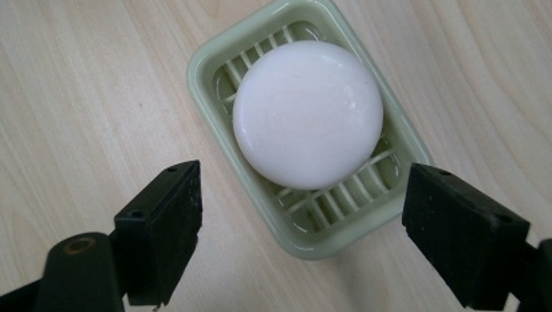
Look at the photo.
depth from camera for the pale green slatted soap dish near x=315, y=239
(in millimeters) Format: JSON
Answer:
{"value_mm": 146}
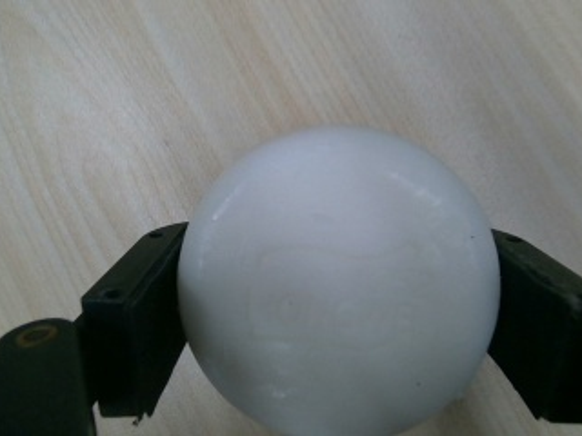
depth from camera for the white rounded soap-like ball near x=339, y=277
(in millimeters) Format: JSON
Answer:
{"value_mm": 66}
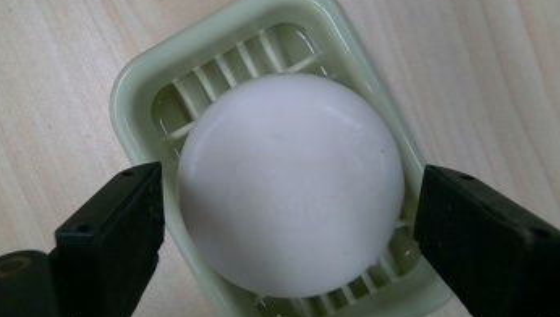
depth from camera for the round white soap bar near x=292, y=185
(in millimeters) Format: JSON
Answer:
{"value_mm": 95}
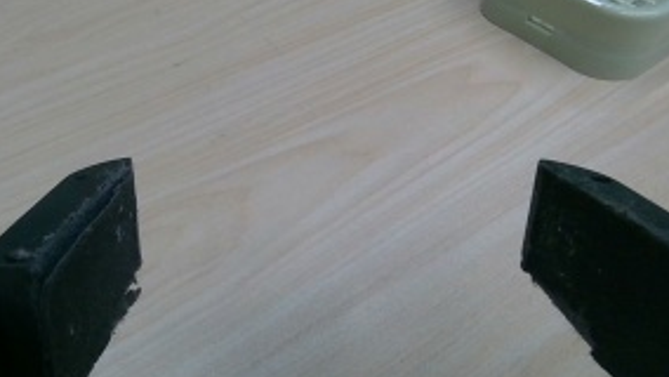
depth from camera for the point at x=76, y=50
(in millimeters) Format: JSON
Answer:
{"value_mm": 264}
